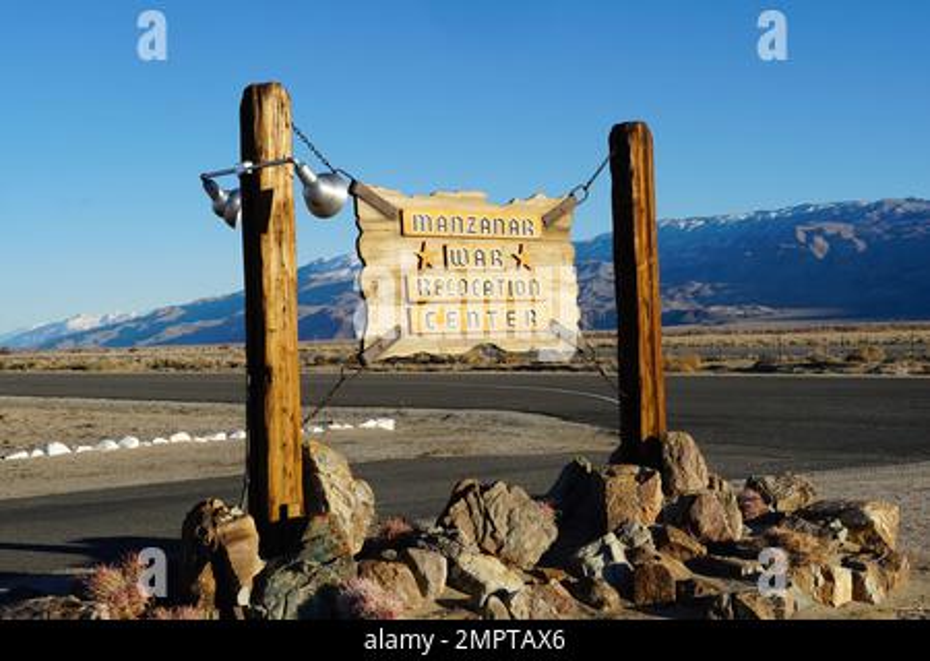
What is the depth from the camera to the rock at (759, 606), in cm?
693.8
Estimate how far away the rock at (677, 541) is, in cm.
837.5
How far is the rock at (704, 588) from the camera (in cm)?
742.8
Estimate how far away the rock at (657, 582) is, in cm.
746.1
